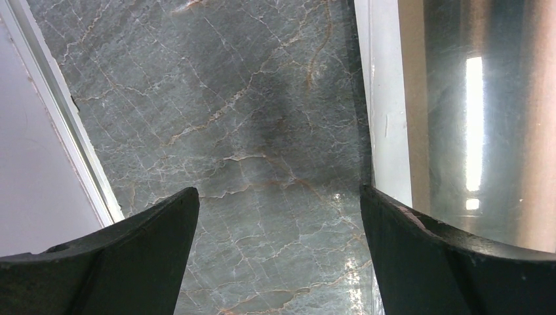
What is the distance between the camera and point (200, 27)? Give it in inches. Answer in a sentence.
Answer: Point (200, 27) lies at roughly 5.4 inches from the camera.
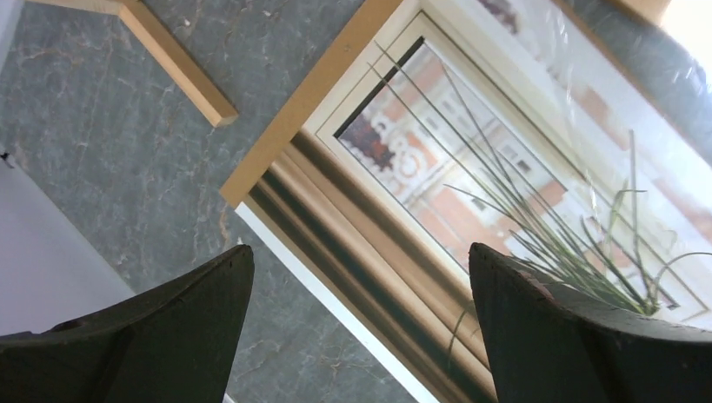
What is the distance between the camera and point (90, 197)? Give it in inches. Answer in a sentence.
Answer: Point (90, 197) lies at roughly 17.2 inches from the camera.
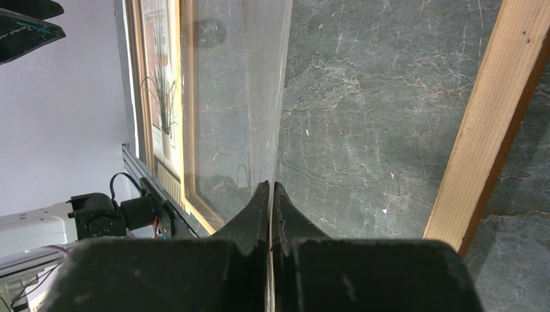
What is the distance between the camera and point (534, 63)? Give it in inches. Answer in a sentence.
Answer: Point (534, 63) lies at roughly 4.2 inches from the camera.
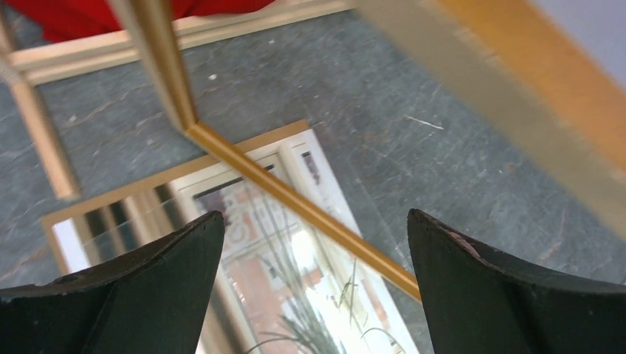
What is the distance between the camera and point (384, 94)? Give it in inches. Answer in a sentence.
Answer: Point (384, 94) lies at roughly 18.7 inches from the camera.
